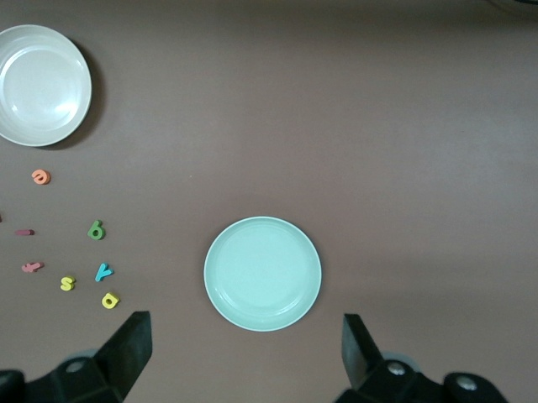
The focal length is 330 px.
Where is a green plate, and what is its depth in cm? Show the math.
Position in the image: (261, 273)
Endpoints: (203, 274), (322, 274)
Size in the image = 322 - 203 = 119 px
True size ~ 20.0 cm
Distance from the camera = focal length * true size / size in the image = 330 * 20.0 / 119 = 55.5 cm
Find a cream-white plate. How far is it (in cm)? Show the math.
Position in the image: (43, 83)
Endpoints: (46, 27), (46, 145)
Size in the image = 145 - 27 = 118 px
True size ~ 19.6 cm
Distance from the camera = focal length * true size / size in the image = 330 * 19.6 / 118 = 54.8 cm
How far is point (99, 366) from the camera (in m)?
0.112
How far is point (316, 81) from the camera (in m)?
0.547
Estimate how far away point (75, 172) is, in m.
0.570
